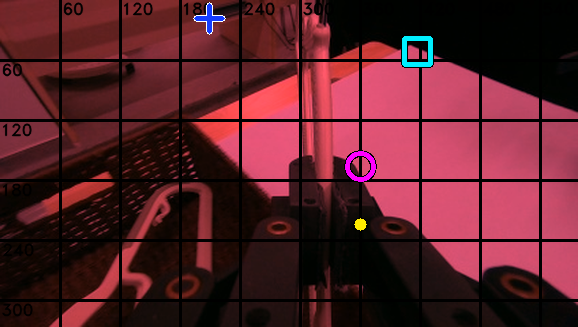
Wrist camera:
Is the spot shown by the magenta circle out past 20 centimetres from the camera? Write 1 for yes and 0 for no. 1
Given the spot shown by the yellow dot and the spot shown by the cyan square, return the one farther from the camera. the spot shown by the cyan square
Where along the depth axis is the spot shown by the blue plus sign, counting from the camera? 144.8 centimetres
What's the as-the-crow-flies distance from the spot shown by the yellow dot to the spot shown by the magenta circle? 37.4 centimetres
